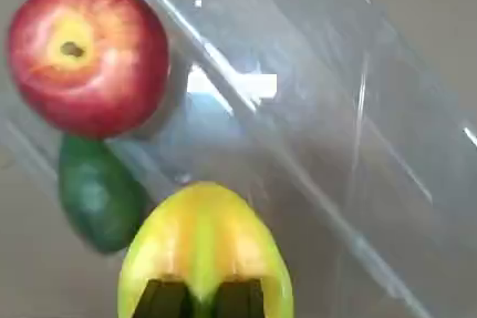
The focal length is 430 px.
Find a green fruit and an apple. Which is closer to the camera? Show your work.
Green fruit: pixel (103, 201), depth ≈ 28.0 cm
Apple: pixel (86, 43), depth ≈ 19.2 cm
Compare the depths: 19.2 < 28.0
Closer: apple
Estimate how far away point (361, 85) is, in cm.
34.1
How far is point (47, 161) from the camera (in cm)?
36.4
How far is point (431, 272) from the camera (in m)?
0.356
